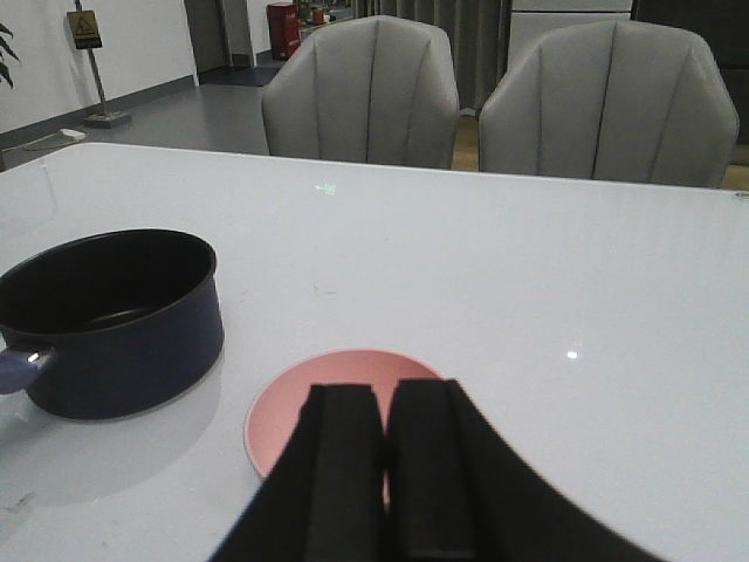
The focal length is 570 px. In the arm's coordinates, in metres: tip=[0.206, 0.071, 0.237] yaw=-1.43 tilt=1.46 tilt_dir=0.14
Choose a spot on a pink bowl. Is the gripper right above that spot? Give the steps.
Pink bowl: pixel (272, 418)
Where the gripper would land: (386, 425)
Gap right in the image ~ -0.081 m
Gap up in the image ~ 0.197 m
Image right, in the arm's axes = (cos(yaw), sin(yaw)) = (cos(-1.43), sin(-1.43)) = (0.140, -0.990)
Image up, in the arm's axes = (-sin(yaw), cos(yaw)) = (0.990, 0.140)
Move = gap right * image right + gap up * image up = -0.081 * (0.140, -0.990) + 0.197 * (0.990, 0.140) = (0.184, 0.108) m
Goal = tip + move = (0.206, 0.071) + (0.184, 0.108) = (0.390, 0.179) m
Length of the move = sqrt(0.184**2 + 0.108**2) = 0.213 m
Lined up (within 0.02 m)? 0.213 >= 0.02, so no
